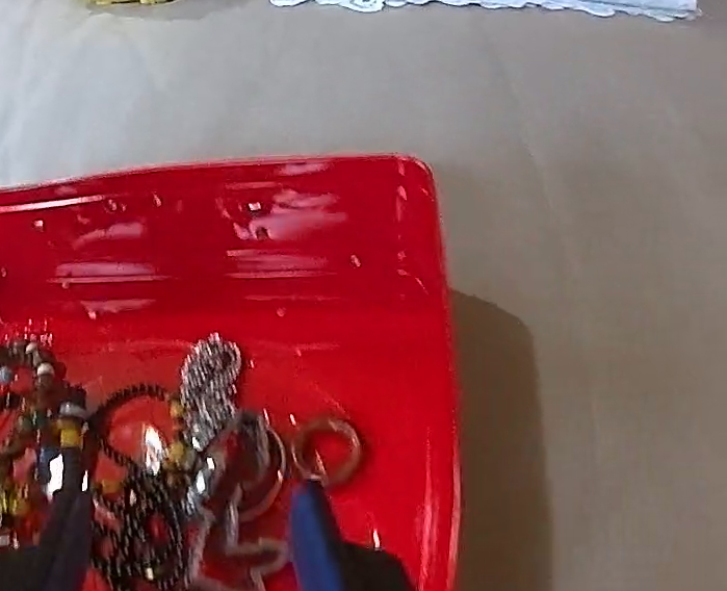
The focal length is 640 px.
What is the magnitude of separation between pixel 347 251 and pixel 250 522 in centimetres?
12.0

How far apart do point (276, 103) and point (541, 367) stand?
0.745 ft

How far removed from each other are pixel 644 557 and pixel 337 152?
9.89 inches

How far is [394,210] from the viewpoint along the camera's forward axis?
25.3 centimetres

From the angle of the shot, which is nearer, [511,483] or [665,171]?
[511,483]

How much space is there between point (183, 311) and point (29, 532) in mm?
120

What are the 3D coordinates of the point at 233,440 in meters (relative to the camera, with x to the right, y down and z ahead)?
(-0.045, 0.051, 0.217)

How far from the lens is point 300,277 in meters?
0.282

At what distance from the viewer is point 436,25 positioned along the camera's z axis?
1.422ft

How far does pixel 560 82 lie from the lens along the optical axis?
15.22 inches

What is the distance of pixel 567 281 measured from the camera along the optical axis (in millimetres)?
285

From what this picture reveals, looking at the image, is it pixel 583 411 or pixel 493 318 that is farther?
pixel 493 318

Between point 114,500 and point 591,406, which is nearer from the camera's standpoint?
point 114,500

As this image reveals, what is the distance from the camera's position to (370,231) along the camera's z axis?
0.264 meters

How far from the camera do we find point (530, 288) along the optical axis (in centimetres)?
28.3

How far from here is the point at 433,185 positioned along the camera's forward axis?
0.742 ft

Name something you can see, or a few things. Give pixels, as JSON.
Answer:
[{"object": "black necklace", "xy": [150, 546]}]

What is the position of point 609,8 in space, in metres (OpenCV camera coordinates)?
(0.212, -0.228, 0.455)
